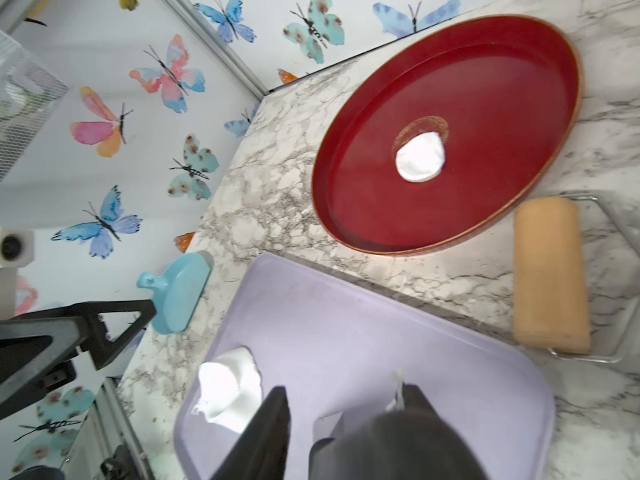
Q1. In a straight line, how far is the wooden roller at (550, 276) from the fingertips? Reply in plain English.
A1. Estimated at 16.3 cm.

